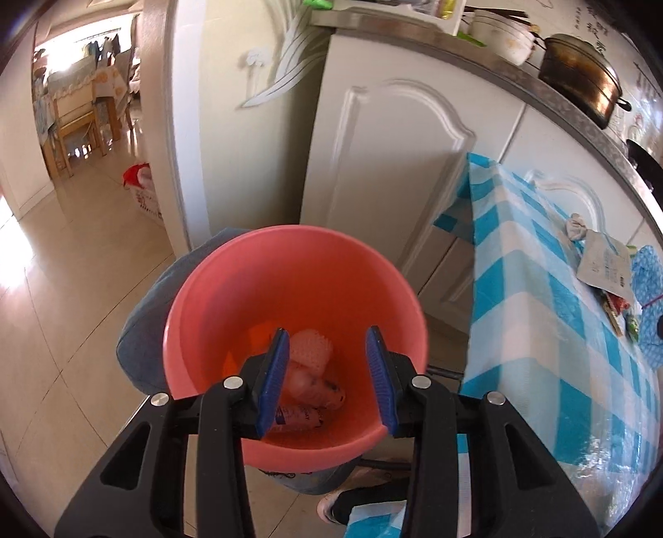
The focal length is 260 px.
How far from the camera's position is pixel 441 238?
55.4 centimetres

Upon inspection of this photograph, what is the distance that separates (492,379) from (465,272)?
52.5 centimetres

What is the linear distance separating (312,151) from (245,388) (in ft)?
1.945

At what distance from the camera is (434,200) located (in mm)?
506

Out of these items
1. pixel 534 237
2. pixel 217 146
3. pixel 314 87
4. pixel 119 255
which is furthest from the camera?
pixel 119 255

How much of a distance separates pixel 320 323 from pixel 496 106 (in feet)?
1.621

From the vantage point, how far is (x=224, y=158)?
45.0 cm

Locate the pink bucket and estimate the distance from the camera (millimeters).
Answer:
[289, 269], 288 millimeters

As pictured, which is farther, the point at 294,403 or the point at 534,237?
the point at 294,403

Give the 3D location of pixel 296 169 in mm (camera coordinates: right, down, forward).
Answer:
(-94, -304, 719)

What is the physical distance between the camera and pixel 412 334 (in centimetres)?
21.6

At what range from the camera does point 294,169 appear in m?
0.712

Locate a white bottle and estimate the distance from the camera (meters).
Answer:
[308,391], 0.295 meters

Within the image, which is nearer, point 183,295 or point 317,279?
point 183,295

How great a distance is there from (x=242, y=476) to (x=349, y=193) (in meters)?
0.606

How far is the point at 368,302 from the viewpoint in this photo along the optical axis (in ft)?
0.907

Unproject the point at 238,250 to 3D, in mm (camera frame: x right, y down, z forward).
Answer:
(-86, -19, 232)

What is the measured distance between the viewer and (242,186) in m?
0.550

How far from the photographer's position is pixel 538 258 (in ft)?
0.588
